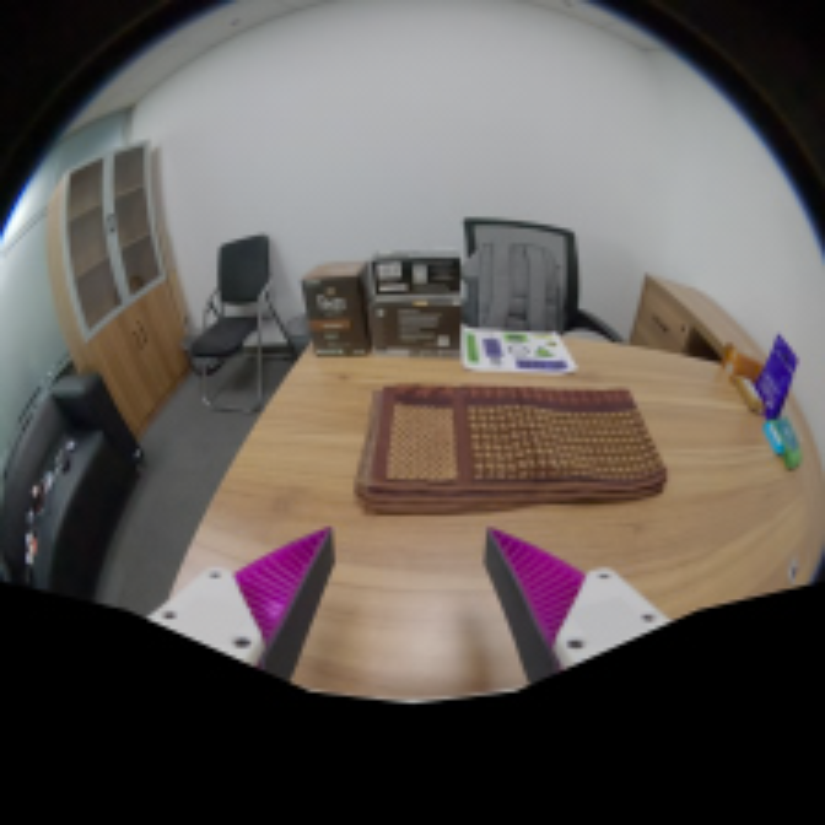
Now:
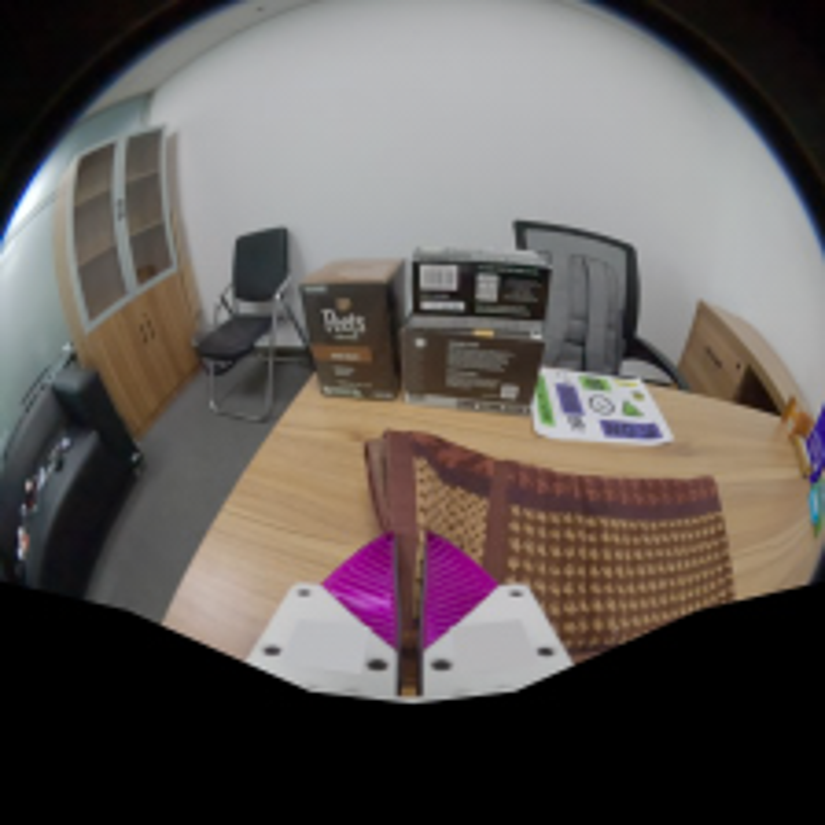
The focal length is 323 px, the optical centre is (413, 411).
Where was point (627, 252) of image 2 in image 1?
[566, 236]
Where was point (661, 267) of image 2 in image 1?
[611, 247]
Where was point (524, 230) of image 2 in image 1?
[473, 226]
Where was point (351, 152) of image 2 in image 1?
[323, 164]
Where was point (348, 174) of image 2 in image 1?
[320, 184]
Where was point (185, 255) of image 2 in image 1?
[172, 265]
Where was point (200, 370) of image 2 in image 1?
[190, 372]
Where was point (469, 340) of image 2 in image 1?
[412, 308]
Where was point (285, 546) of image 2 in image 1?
[299, 440]
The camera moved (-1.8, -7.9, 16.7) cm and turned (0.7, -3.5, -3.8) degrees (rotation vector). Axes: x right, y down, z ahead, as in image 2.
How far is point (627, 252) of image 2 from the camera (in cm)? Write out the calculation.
In image 1: (566, 236)
Lens distortion: too large to triangulate
Estimated depth: about 73.3 cm
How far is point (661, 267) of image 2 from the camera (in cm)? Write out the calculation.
In image 1: (611, 247)
Lens distortion: too large to triangulate
Estimated depth: about 110.4 cm
